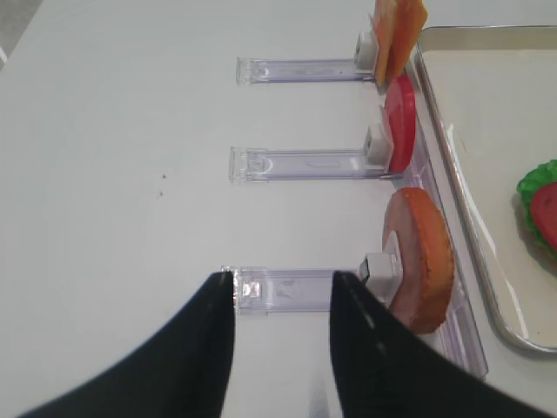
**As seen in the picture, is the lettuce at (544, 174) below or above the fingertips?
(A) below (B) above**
(B)

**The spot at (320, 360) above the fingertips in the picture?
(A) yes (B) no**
(B)

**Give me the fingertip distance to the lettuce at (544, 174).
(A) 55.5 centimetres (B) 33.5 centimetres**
(B)

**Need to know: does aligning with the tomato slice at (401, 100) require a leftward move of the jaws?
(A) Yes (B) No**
(B)

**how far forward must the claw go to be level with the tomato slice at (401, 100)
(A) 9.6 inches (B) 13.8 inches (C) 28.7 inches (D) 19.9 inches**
(A)

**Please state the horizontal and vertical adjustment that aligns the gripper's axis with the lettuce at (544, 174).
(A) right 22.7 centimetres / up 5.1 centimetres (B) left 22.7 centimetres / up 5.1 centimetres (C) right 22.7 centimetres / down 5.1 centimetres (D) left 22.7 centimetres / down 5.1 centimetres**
(C)

